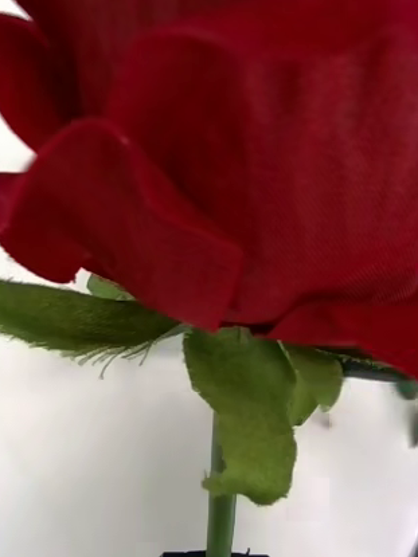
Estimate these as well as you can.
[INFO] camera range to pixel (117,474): 0.374m.
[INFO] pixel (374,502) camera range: 0.556m.
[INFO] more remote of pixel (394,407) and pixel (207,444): Pixel (394,407).
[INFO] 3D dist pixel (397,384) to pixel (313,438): 0.187m.
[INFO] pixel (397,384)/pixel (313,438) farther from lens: Pixel (397,384).
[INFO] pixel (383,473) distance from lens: 0.585m.
